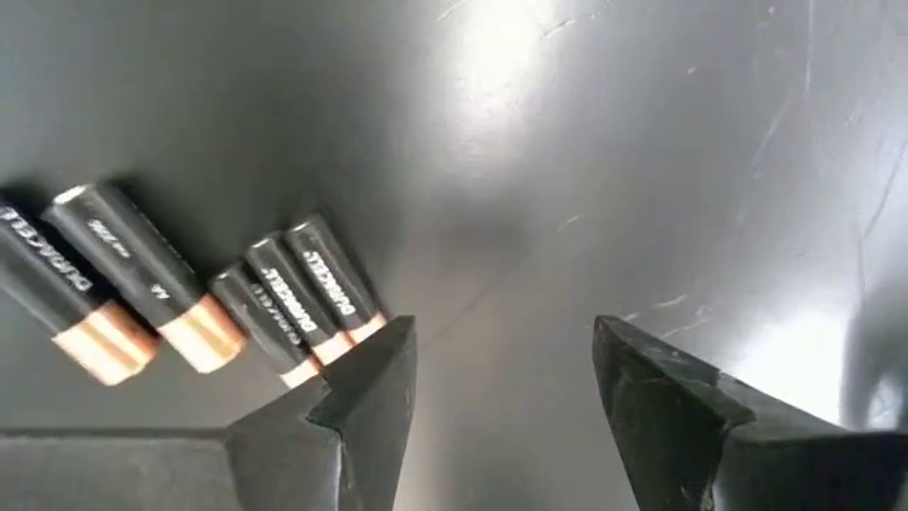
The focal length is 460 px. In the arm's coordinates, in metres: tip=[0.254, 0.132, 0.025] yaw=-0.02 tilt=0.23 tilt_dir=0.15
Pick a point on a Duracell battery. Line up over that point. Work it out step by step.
Duracell battery: at (92, 213)
Going straight down, the gripper lands at: (471, 287)
Error right in the picture ≈ -0.088 m
Error up in the picture ≈ 0.030 m
Picture right, in the arm's axes = (cos(yaw), sin(yaw)) = (cos(-0.02), sin(-0.02)) = (1.000, -0.020)
Picture up, in the arm's axes = (-sin(yaw), cos(yaw)) = (0.020, 1.000)
Move = error right × picture right + error up × picture up = -0.088 × (1.000, -0.020) + 0.030 × (0.020, 1.000) = (-0.087, 0.032) m
Goal = tip + move = (0.254, 0.132) + (-0.087, 0.032) = (0.167, 0.164) m
Distance to move = √((-0.087)² + 0.032²) = 0.093 m
Lined up before the move (within 0.02 m)? 0.093 ≥ 0.02, so no
